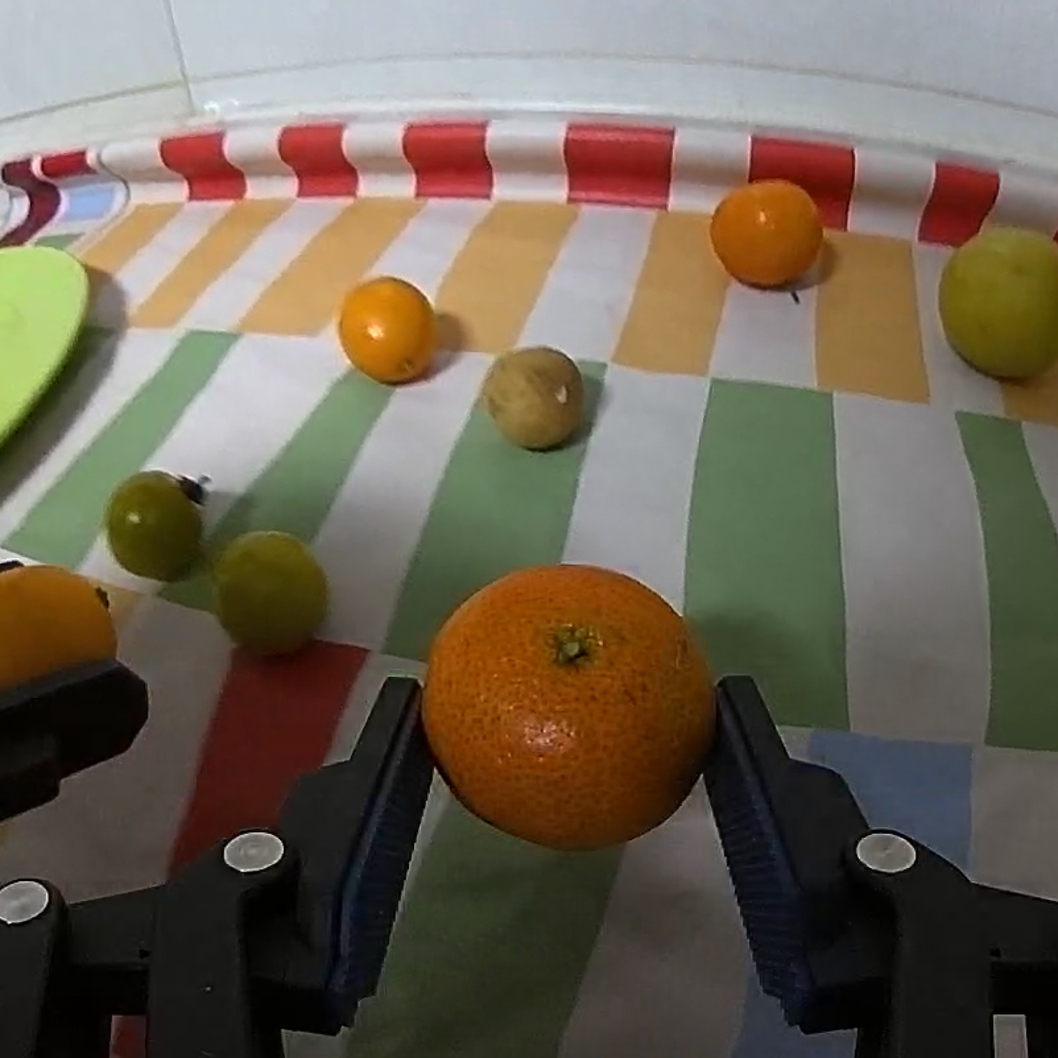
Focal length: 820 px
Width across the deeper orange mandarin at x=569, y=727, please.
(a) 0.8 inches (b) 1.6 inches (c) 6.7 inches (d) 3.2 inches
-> b
